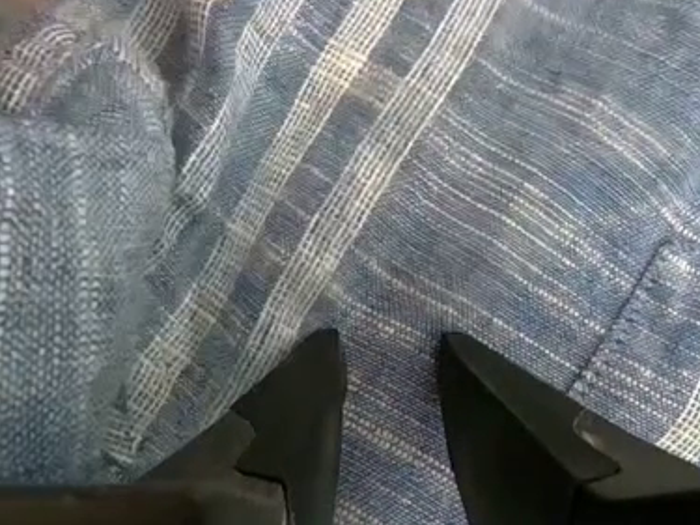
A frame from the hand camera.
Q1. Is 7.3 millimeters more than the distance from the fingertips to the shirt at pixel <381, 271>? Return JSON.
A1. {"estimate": false}

